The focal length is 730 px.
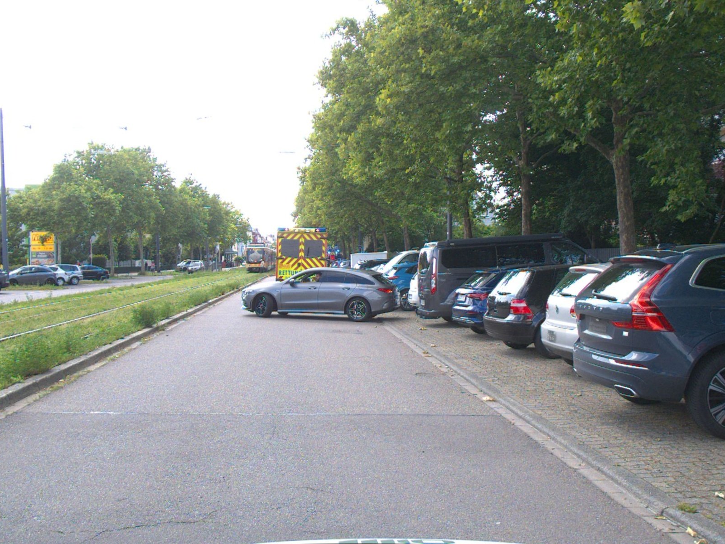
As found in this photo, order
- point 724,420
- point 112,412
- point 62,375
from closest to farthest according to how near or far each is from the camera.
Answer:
point 724,420 < point 112,412 < point 62,375

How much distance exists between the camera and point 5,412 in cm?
750

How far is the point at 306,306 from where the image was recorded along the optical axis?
20.7 m

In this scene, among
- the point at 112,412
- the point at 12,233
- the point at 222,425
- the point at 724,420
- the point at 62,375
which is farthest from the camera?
the point at 12,233

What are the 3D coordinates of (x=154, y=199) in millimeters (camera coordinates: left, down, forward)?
(22236, -7429, 78176)

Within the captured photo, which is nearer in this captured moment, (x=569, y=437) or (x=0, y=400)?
(x=569, y=437)

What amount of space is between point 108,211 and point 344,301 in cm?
4470

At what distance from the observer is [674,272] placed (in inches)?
256

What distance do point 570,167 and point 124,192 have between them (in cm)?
4913

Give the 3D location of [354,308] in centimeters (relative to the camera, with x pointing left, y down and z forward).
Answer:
(24, 99, 2046)

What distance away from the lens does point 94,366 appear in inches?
423

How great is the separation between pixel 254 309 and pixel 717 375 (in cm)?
1596

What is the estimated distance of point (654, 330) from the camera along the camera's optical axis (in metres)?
6.40

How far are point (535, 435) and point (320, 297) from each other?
13.9 metres

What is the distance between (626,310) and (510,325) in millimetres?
5159

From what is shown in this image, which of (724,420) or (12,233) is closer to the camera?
(724,420)

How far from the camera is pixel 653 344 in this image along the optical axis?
6440 millimetres

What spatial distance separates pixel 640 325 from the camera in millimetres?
6555

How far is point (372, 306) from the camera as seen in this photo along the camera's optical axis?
20.3m

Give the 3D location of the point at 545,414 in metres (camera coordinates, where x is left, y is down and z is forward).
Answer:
(-1.92, 1.42, 7.67)

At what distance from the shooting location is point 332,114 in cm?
2338

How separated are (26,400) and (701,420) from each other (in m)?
6.94
